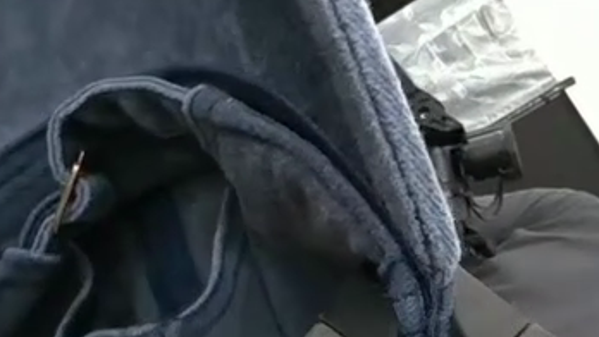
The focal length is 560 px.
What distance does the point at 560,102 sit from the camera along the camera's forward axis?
7.142ft

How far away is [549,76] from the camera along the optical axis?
7.209ft

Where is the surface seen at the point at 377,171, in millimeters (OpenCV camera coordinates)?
(13, 0, 94)

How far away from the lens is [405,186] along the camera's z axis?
91 millimetres

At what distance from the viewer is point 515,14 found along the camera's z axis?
2.294 meters

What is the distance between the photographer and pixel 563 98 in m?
2.173

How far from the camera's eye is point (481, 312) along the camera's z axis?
0.075 m

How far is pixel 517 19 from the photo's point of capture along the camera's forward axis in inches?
90.09

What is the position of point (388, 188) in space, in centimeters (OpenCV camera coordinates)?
(1.5, 0.3, 9.2)

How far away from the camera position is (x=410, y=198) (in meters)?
0.090

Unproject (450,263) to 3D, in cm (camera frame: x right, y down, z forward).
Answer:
(2.4, 1.5, 8.5)

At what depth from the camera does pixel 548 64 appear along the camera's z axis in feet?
7.258
